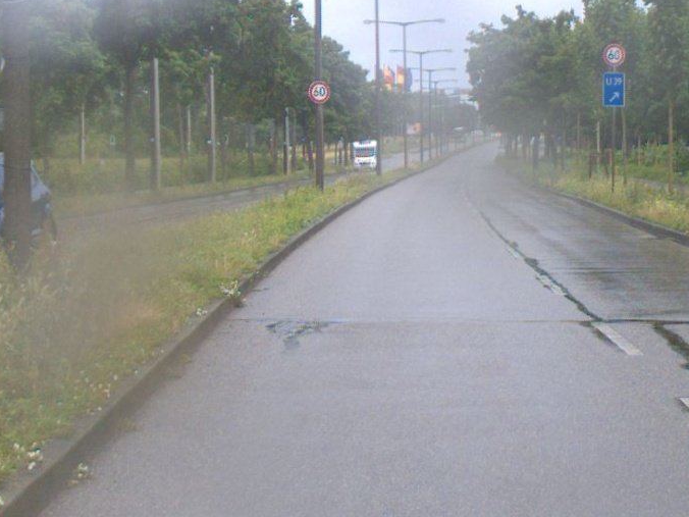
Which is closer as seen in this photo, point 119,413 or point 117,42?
point 119,413

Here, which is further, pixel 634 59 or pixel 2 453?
pixel 634 59

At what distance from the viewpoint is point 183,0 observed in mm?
59497

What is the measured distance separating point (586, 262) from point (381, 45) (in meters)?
8.30

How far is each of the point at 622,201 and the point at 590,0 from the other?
9.25 metres

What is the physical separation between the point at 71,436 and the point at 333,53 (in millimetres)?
39140

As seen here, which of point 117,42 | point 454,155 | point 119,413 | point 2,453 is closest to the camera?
point 2,453

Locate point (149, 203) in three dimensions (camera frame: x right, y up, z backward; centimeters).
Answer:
(-729, 199, -6249)

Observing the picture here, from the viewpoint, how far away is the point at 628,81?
45.8 meters

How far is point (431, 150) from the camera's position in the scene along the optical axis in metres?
46.5

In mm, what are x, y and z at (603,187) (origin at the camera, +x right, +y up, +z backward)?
(8178, 2145, -51434)

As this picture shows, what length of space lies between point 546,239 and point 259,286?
94.6ft

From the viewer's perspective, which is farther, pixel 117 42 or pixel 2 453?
pixel 117 42

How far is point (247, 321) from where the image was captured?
15.3 metres

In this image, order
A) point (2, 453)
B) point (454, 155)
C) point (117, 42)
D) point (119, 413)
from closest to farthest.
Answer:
point (2, 453), point (119, 413), point (454, 155), point (117, 42)

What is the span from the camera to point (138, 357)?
10898mm

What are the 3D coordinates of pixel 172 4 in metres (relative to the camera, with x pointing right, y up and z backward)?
(-6.19, 8.71, -59.35)

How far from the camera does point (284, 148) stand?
46782 mm

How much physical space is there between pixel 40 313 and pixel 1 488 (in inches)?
160

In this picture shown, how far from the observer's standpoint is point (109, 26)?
2431 inches

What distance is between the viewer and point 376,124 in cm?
4693

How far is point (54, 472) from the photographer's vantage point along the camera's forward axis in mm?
7465

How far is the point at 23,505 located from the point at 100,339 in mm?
3820
